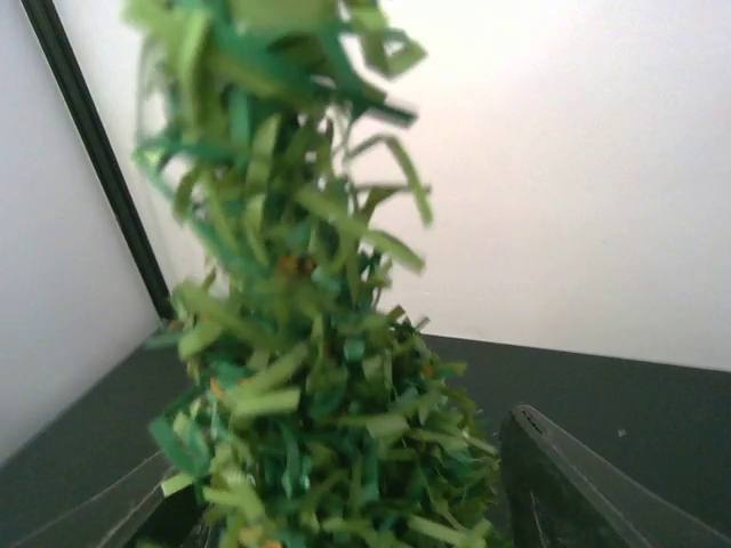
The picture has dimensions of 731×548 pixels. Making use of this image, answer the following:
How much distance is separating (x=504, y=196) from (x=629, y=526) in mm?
571

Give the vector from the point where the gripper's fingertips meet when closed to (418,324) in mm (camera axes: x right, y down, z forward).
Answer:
(93, 48, 646)

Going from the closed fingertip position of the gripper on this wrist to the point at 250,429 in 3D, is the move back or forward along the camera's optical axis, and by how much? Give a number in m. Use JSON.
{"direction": "back", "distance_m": 0.022}

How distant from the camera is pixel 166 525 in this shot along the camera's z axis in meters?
0.064

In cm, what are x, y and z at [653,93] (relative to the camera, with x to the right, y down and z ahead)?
(31.1, -19.4, 46.9)

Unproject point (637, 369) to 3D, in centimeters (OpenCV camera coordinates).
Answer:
(39.0, 13.2, 62.3)

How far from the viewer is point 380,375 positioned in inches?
3.25

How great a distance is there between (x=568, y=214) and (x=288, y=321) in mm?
571

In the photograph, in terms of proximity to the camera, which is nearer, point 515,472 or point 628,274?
point 515,472

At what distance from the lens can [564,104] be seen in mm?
503

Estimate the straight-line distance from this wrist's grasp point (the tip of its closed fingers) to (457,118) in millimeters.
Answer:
523

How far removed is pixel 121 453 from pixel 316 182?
682 millimetres

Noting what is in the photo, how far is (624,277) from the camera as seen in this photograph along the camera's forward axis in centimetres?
58.4

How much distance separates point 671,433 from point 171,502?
0.632 meters

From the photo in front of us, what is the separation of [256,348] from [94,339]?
87.8cm

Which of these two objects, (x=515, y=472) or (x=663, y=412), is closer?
(x=515, y=472)

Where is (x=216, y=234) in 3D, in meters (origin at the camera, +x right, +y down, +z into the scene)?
(-0.023, -0.007, 0.072)

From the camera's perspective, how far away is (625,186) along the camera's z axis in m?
0.526

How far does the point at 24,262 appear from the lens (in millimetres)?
689

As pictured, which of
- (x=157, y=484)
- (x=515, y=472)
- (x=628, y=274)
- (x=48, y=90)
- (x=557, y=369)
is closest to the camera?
(x=157, y=484)

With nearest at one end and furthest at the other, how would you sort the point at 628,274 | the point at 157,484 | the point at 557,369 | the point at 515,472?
the point at 157,484 → the point at 515,472 → the point at 628,274 → the point at 557,369

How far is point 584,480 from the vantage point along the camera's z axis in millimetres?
61

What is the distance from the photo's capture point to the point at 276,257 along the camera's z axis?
0.241 ft

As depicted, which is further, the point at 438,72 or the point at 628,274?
the point at 628,274

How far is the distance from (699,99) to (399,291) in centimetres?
44.6

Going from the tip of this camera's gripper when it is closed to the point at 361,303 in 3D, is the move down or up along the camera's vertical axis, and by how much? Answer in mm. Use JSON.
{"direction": "up", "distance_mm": 28}

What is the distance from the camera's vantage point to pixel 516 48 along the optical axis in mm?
491
